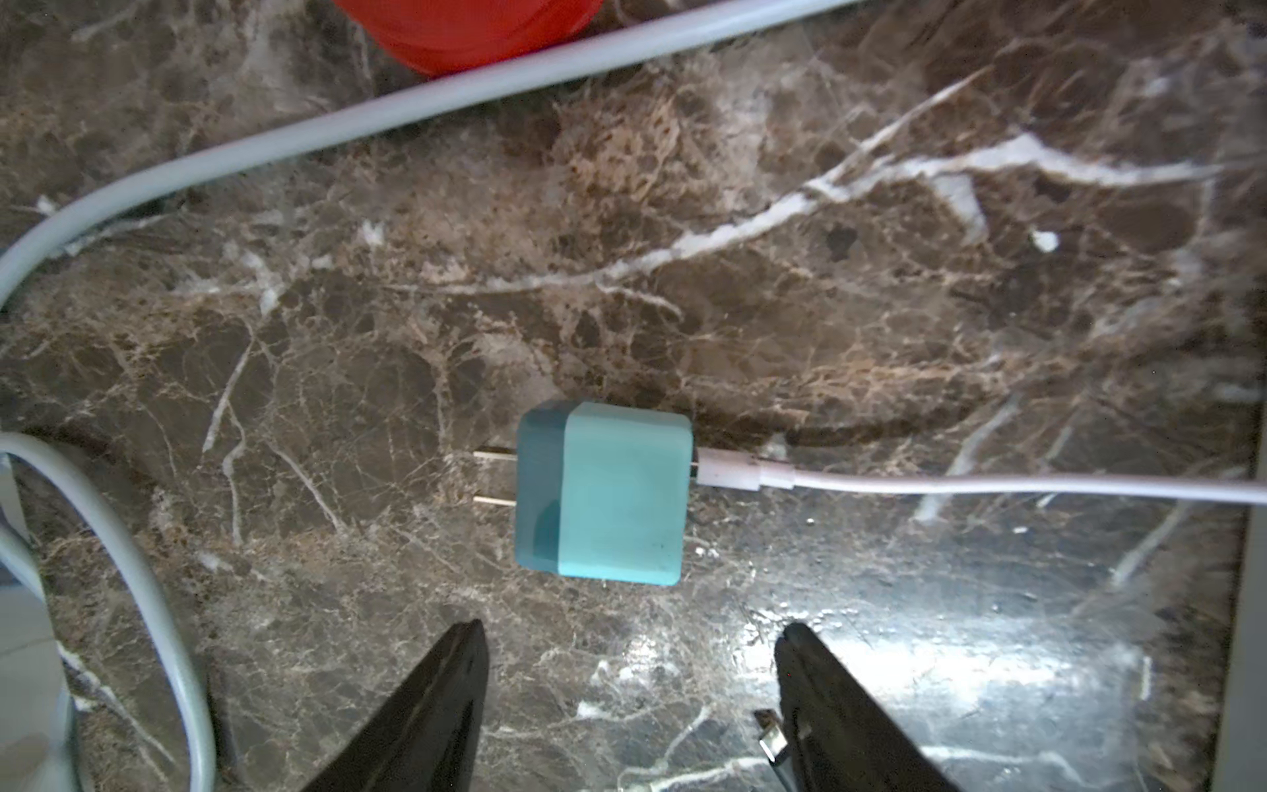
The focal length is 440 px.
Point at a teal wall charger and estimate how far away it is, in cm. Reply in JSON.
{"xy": [604, 460], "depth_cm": 11.2}
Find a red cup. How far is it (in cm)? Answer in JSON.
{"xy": [442, 37], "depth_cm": 11.2}
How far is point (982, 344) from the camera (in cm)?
11.9
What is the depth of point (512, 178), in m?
0.131
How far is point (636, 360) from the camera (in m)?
0.133
